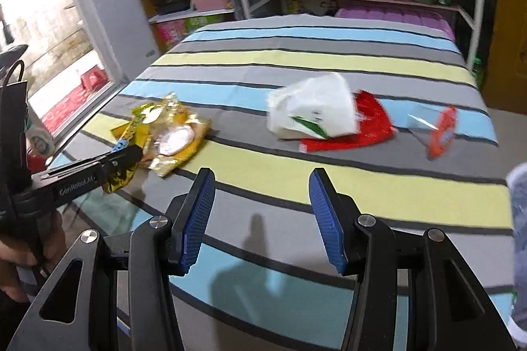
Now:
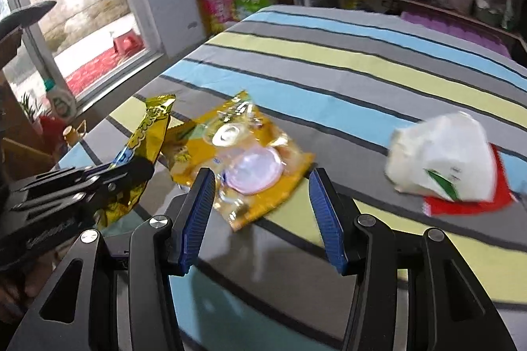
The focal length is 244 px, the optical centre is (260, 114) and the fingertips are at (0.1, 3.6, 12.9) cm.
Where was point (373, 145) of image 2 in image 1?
[263, 112]
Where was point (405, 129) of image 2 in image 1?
[274, 92]
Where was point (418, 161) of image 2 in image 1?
[280, 111]
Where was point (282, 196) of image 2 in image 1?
[191, 152]
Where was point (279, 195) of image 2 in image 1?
[189, 151]
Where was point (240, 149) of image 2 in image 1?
[168, 130]
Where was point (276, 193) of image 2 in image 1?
[188, 150]
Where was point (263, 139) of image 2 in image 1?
[181, 120]
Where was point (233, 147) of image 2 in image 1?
[163, 129]
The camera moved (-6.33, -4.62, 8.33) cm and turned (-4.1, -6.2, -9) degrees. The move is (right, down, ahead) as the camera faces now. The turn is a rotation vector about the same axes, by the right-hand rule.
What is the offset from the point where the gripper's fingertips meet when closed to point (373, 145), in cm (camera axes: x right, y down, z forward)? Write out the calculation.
Match in image 1: (263, 112)
Lens distortion: too large to triangulate
Estimated depth ≈ 19.6 cm
Right of the camera ≈ 9.9 cm
Down from the camera ≈ 2.7 cm
Offset = (right, down, depth) − fingertips = (9.9, 2.7, 19.6) − (0.1, 3.6, 12.9) = (9.8, -0.9, 6.7) cm
Would the fingertips close on that exact spot? no
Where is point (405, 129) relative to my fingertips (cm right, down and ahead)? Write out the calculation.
Match in image 1: (274, 92)
Lens distortion: too large to triangulate
Estimated depth ≈ 15.7 cm
Right of the camera ≈ 10.7 cm
Down from the camera ≈ 1.1 cm
Offset = (right, down, depth) − fingertips = (10.7, 1.1, 15.7) − (0.1, 3.6, 12.9) = (10.6, -2.5, 2.8) cm
Would the fingertips close on that exact spot? no
